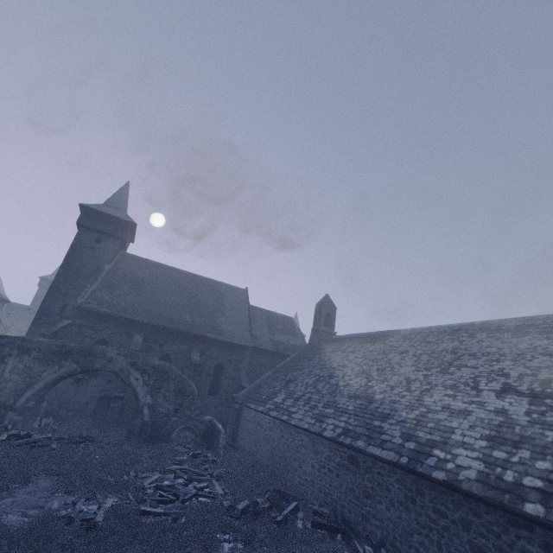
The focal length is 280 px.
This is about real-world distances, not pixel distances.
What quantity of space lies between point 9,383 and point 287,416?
46.0ft

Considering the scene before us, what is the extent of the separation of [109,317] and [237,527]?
16.2m

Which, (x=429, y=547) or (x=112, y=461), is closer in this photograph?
(x=429, y=547)

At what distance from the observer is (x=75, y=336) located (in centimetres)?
1858

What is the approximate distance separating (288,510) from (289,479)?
3.56 metres

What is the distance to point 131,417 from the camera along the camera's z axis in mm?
15297

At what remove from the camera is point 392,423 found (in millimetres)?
10242

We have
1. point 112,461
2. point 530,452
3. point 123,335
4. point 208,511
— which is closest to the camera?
point 530,452

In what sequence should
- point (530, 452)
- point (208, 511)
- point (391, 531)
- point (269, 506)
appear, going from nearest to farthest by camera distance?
point (530, 452) → point (391, 531) → point (208, 511) → point (269, 506)

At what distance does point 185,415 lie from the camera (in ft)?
53.5

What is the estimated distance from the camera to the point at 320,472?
1141 centimetres

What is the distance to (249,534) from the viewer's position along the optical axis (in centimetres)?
832

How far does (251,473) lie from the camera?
13391mm

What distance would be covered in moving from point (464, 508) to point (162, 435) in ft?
47.4

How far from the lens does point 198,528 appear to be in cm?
766

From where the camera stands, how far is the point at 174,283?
25.3 m

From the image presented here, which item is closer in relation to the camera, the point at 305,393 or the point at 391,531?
the point at 391,531

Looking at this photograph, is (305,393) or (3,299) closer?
(305,393)

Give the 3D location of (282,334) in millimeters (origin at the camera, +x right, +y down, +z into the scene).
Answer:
(565, 5867, 27812)

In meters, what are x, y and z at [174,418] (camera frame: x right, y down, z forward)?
(-5.89, 8.24, 16.03)

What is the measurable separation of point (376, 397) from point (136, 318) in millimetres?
16720

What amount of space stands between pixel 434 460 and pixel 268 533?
17.5 feet

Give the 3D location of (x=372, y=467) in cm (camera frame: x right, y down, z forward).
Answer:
(329, 650, 943)
